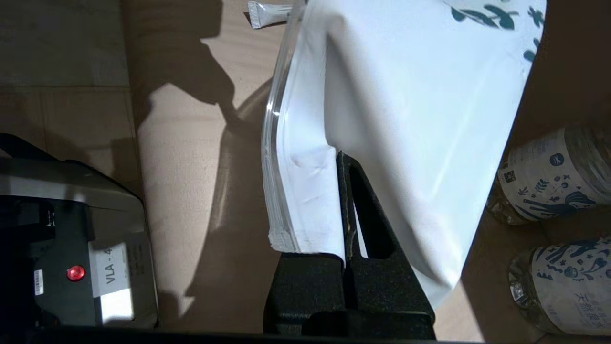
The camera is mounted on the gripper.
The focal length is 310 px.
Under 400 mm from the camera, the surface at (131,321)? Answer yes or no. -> No
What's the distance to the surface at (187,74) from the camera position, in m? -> 0.213
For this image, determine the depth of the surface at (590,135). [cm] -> 22.6
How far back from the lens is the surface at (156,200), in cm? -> 18.8
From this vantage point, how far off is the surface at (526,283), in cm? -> 25.3
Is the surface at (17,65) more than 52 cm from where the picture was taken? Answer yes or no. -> Yes
